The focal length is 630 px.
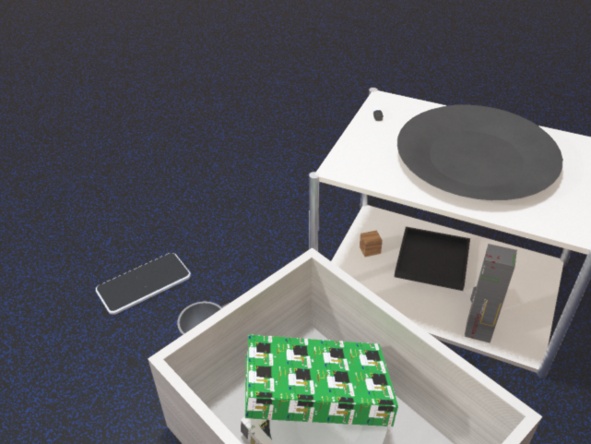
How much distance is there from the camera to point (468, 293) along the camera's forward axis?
1.11m

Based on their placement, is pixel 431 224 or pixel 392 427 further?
pixel 431 224

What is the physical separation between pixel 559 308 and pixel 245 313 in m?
0.57

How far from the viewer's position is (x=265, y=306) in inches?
36.94

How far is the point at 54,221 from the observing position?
1280mm

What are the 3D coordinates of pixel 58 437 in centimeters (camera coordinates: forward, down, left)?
(92.7, 31.7, 35.0)

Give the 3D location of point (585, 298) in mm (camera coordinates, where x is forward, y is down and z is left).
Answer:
(1113, 137, -516)

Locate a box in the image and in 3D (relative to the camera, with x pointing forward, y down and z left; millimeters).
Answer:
(490, 292), at (957, 107, -299)

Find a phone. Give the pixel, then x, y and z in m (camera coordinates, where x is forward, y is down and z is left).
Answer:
[142,282], at (1.141, 0.111, 0.279)

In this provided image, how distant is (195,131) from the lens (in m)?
1.51

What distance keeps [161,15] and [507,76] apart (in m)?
1.08

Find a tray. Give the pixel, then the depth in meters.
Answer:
(433, 258), 1.172 meters

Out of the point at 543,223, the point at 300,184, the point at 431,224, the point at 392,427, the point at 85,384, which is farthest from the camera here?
the point at 300,184

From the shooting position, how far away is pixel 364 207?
1288 millimetres

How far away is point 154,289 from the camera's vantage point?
112.9 centimetres

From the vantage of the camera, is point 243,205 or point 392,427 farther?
point 243,205

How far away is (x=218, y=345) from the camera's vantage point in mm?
900

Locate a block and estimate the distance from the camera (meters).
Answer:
[371,243], 1.160 meters

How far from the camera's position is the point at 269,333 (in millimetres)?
986

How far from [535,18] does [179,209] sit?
1.34 metres

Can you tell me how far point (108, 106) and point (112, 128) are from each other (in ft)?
0.35
